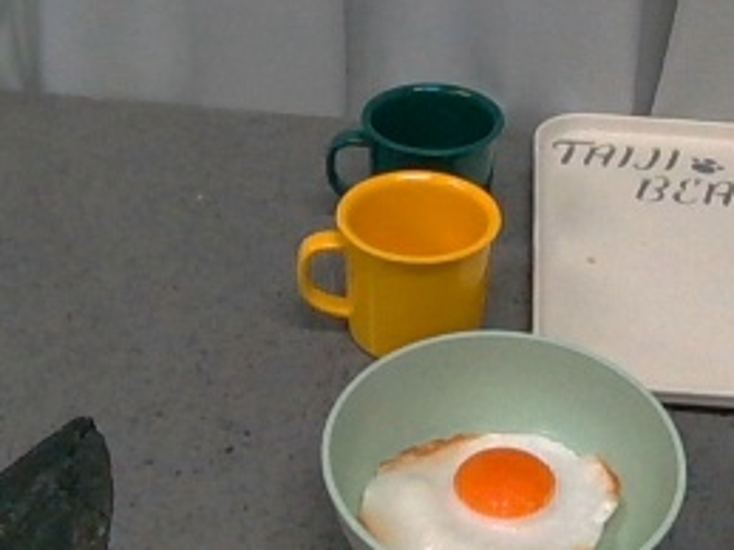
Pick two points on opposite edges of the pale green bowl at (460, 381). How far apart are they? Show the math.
Real span ≈ 13.0 cm
Edges: (327, 483), (684, 483)
Span in the image = 684 - 327 = 357 px
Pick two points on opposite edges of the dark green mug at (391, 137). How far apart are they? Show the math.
Real span ≈ 9.1 cm
Edges: (333, 141), (500, 131)
Span in the image = sqrt((500 - 333)^2 + (141 - 131)^2) = 167 px
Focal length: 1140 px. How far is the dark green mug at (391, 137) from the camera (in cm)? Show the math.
Distance = focal length * real span / span in the image = 1140 * 9.1 / 167 = 62.1 cm
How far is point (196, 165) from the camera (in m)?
0.701
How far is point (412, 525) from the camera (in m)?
0.423
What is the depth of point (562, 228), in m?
0.652
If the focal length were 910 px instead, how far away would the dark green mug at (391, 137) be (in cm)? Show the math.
Distance = focal length * real span / span in the image = 910 * 9.1 / 167 = 49.6 cm
